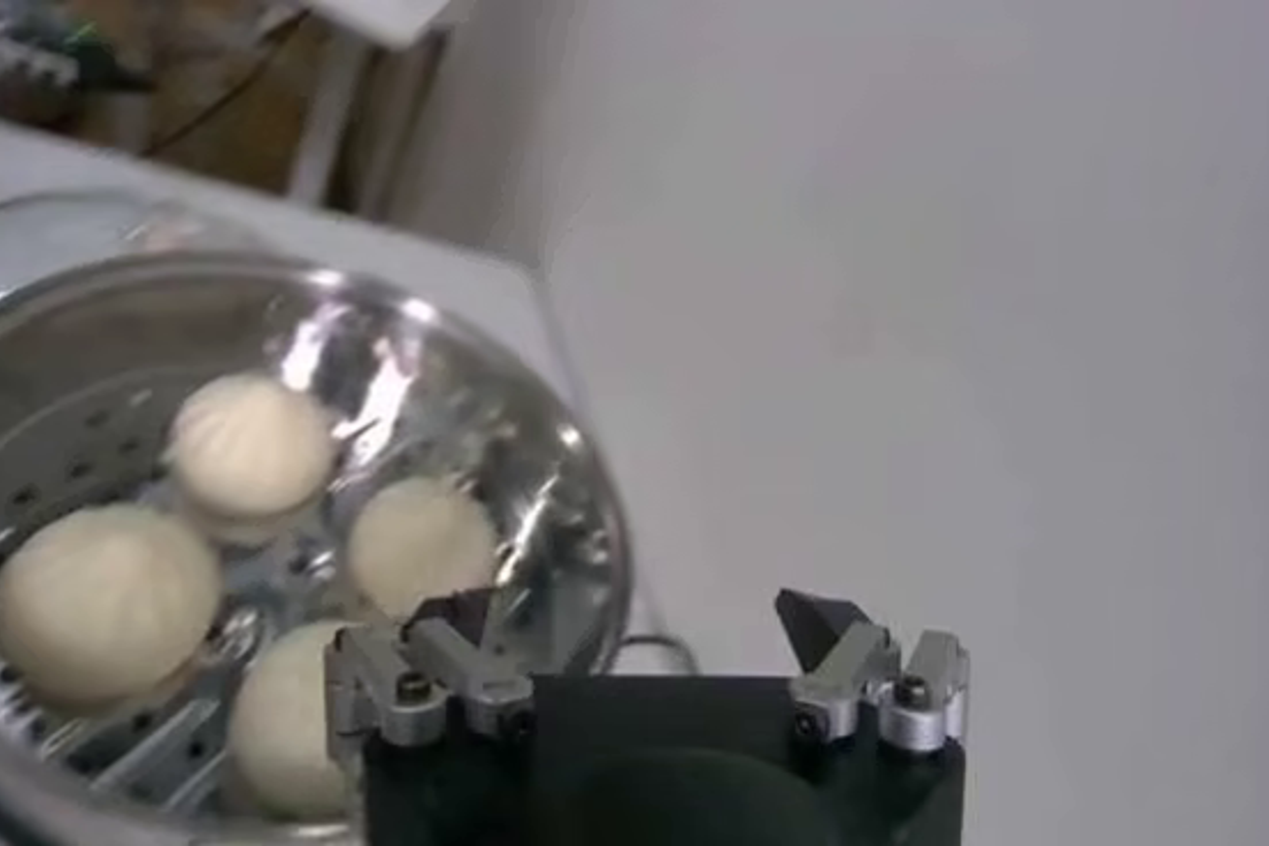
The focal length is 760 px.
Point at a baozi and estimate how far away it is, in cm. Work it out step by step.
Location: (254, 444)
Edges: (178, 416), (324, 484)
Span in the image = √((324 - 178)² + (484 - 416)²) = 161 px
Physical span ≈ 7.5 cm
Depth = focal length · physical span / span in the image = 760 · 7.5 / 161 = 35.4 cm
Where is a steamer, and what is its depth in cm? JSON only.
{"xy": [548, 437], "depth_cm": 43.0}
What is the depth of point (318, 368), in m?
0.453
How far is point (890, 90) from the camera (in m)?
0.538
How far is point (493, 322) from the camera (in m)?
0.856
